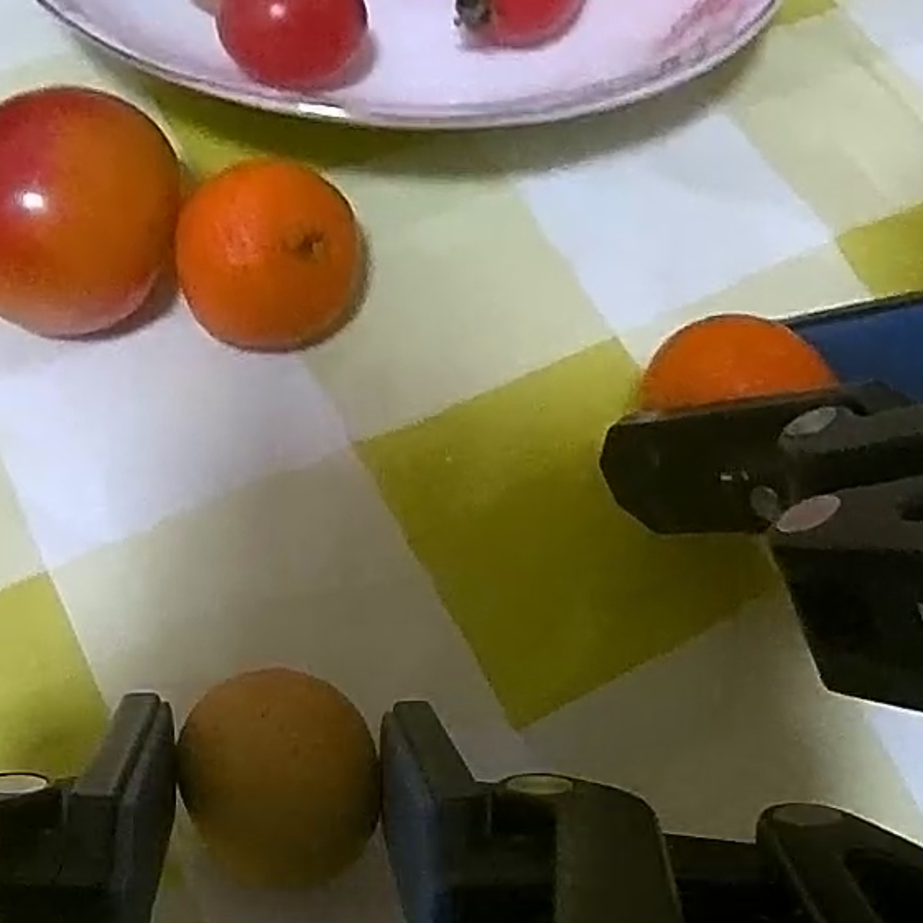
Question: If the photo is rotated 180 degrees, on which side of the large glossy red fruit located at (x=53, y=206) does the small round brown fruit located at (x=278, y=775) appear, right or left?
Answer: Left.

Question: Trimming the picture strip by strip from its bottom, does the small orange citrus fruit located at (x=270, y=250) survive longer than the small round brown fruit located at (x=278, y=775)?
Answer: Yes.

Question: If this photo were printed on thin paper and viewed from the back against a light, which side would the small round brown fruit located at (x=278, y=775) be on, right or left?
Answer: Right.

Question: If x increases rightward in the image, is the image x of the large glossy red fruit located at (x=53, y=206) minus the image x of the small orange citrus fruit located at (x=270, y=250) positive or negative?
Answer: Negative.

